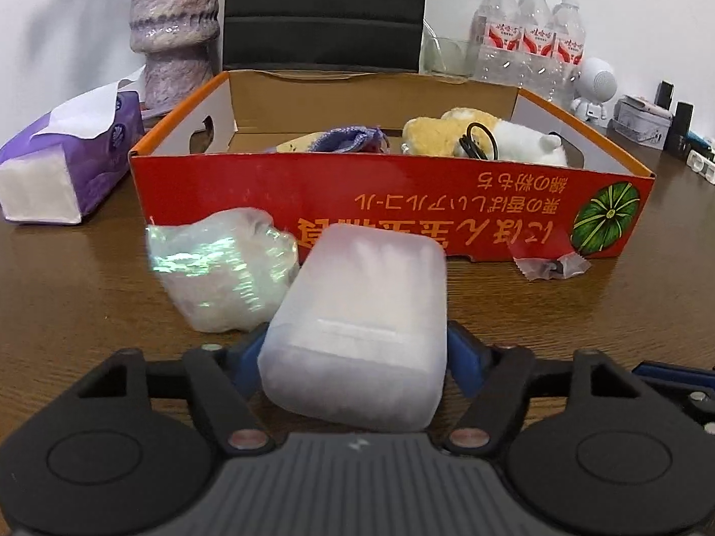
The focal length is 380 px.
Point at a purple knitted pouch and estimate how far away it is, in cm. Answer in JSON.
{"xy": [347, 139], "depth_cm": 20.1}
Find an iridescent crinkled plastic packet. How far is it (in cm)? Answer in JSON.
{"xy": [221, 270], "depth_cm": 14.1}
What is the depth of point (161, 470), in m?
0.046
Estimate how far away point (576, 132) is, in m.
0.291
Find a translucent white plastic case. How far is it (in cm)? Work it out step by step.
Position in the image: (363, 326)
Opposite edges: (276, 311), (448, 343)
Size in the image = sqrt((448 - 276)^2 + (343 - 311)^2) = 175 px
Actual size ≈ 6.0 cm
Distance from the camera = focal length * actual size / size in the image = 380 * 6.0 / 175 = 13.0 cm
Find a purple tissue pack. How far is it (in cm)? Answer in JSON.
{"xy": [59, 169], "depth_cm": 20.1}
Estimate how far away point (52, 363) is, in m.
0.135
